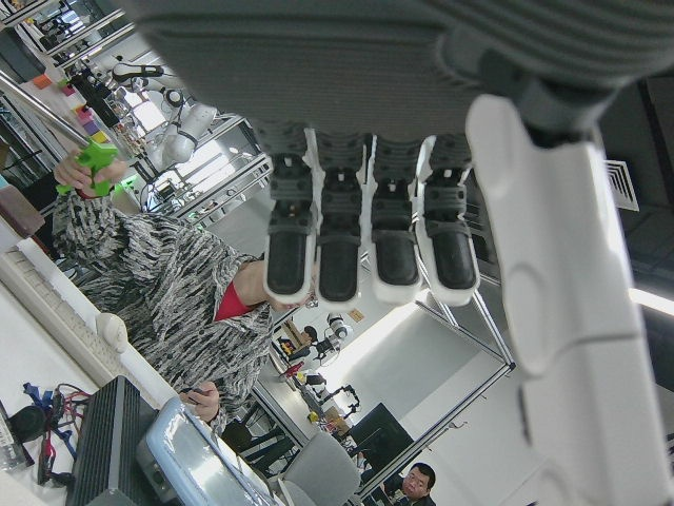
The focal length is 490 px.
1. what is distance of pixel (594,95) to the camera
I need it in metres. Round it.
0.07 m
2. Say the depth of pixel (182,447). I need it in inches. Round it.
24 in
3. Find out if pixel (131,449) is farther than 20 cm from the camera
yes
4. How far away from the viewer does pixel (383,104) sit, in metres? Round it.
0.09 m
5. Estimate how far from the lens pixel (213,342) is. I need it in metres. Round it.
1.33 m
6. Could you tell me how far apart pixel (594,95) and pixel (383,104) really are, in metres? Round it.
0.03 m
